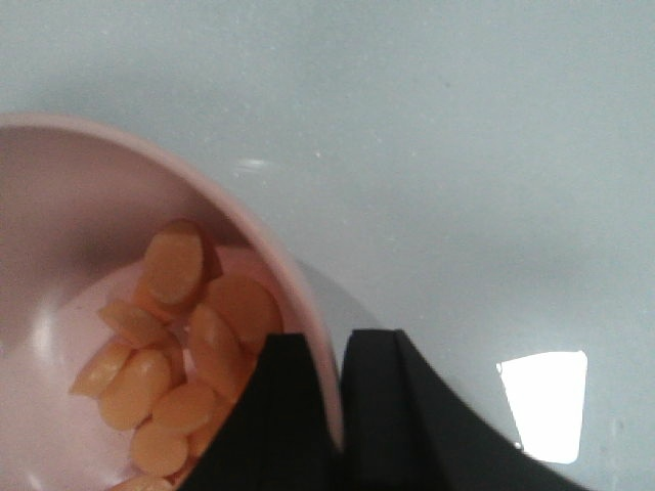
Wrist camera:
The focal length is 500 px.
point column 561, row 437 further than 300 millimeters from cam no
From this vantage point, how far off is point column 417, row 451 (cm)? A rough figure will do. 8 centimeters
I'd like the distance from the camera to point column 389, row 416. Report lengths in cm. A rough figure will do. 9 centimeters
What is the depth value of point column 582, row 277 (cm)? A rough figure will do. 15 centimeters
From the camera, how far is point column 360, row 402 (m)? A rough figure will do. 0.09 meters
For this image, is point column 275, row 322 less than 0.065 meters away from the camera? no
